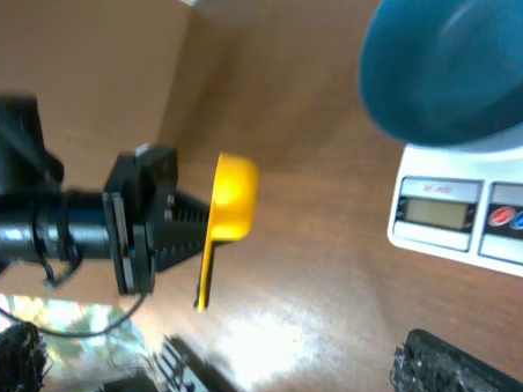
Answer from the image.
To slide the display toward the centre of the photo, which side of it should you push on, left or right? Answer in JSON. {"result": "right"}
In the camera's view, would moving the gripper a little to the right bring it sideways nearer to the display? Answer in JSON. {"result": "yes"}
